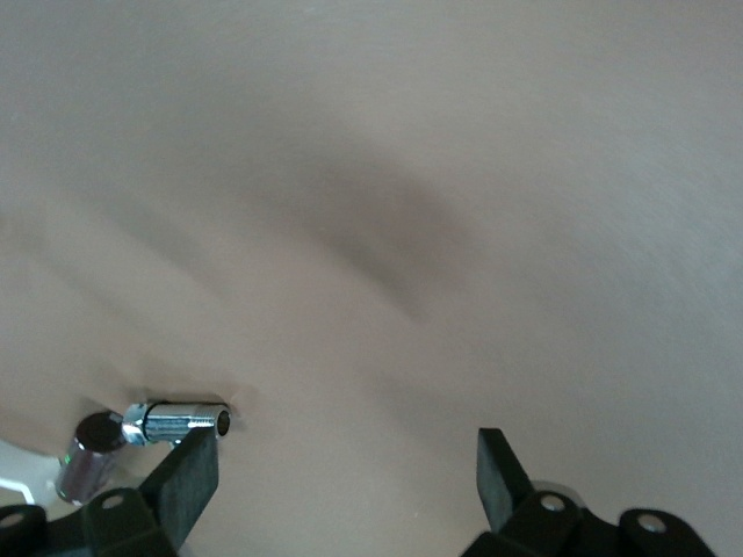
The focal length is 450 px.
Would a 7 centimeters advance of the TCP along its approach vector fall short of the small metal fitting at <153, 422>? Yes
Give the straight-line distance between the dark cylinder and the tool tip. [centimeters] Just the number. 19.5
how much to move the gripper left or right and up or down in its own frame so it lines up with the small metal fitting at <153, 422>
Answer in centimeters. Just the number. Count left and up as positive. 11.6, -2.5
